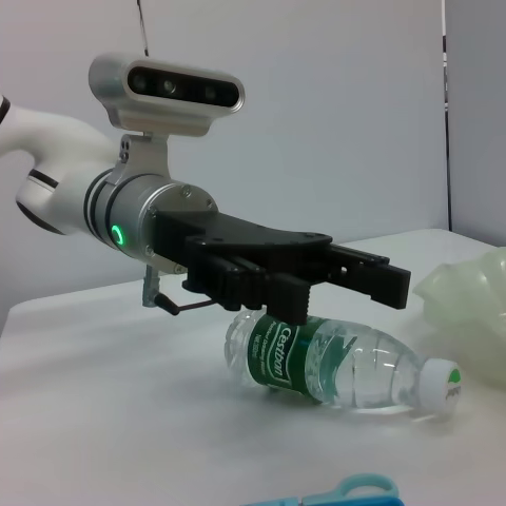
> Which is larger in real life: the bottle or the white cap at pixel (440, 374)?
the bottle
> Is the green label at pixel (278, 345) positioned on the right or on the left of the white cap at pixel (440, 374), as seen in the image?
left
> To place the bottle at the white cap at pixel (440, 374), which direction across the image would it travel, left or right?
right
